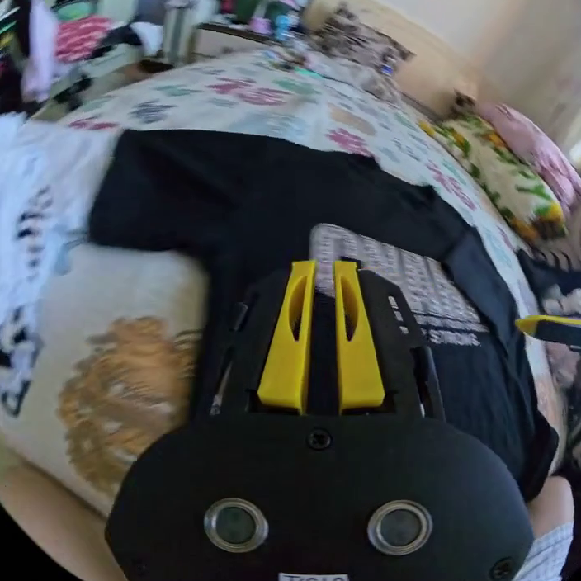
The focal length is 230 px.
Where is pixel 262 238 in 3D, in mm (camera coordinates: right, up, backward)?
(-32, 57, -255)

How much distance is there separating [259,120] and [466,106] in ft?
5.575

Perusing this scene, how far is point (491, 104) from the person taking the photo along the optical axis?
793 mm

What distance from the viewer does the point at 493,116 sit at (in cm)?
76.1

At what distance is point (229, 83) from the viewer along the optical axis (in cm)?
44.1

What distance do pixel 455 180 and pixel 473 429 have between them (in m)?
0.780

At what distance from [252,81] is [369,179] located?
1.611ft

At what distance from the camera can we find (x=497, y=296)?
335mm

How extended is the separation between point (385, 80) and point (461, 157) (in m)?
0.628

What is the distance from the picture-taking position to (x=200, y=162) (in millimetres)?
270

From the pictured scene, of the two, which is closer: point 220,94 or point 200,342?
point 200,342

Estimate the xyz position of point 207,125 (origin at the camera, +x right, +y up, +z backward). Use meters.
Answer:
(-0.155, 0.275, -0.323)

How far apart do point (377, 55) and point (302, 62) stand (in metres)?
0.642

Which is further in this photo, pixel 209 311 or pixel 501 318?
pixel 501 318

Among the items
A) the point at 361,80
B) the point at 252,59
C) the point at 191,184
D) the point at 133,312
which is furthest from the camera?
the point at 361,80

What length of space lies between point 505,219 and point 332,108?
879mm

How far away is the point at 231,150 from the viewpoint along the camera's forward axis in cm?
29.9

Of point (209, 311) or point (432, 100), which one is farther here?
point (432, 100)

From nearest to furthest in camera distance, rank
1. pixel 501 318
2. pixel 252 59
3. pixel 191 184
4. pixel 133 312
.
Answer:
pixel 133 312
pixel 191 184
pixel 501 318
pixel 252 59

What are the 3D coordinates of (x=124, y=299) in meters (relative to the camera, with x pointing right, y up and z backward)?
(-0.150, -0.012, -0.182)

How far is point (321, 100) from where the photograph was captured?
54.9cm

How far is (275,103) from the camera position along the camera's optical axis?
44.0 centimetres

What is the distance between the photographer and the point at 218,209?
0.250 metres
